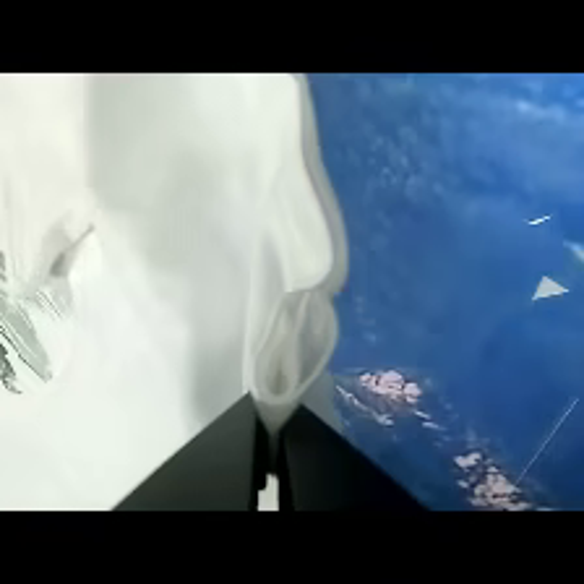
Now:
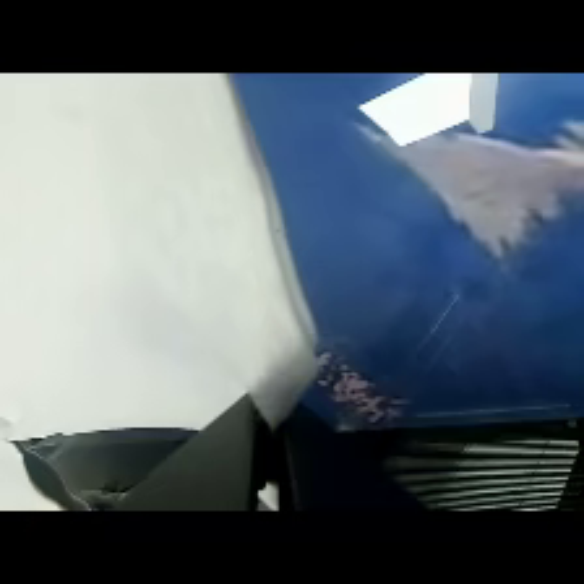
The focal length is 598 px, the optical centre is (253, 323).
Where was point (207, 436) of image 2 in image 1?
on the gripper
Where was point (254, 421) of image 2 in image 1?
on the gripper
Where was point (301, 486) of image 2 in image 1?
on the gripper
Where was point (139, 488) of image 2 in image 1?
on the gripper
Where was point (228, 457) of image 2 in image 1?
on the gripper
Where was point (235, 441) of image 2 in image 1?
on the gripper
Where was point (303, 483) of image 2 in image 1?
on the gripper
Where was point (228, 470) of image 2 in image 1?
on the gripper
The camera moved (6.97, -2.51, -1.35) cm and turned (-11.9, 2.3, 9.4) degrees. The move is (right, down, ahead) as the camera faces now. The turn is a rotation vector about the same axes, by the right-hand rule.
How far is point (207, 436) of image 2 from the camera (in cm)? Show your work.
Same point in image 1: it moves with the camera, so can't triangulate
Depth by eye ≈ 15.2 cm
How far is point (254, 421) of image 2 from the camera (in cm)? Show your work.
Same point in image 1: it moves with the camera, so can't triangulate
Depth by eye ≈ 16.6 cm
